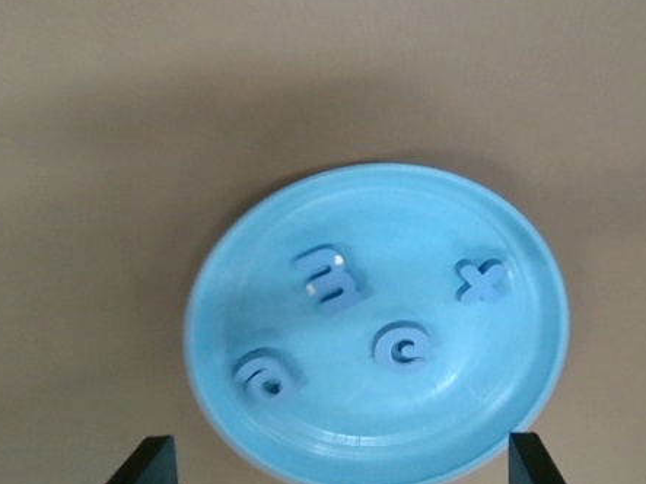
Q: which one is more distant pixel [376, 72] or pixel [279, 357]
A: pixel [279, 357]
Q: For this image, determine the depth of pixel [522, 43]. A rough figure will do. Write numbers in words.
A: twenty-six centimetres
Q: Which is at a greater distance from the camera, pixel [263, 292] or pixel [592, 57]?
A: pixel [263, 292]
Q: I need to know which is nearer the camera, pixel [623, 474] or pixel [222, 362].
A: pixel [222, 362]
Q: In three-dimensional space, how far apart are pixel [592, 57] and pixel [222, 362]? A rough figure will do. Write numbers in words.
A: twenty-four centimetres
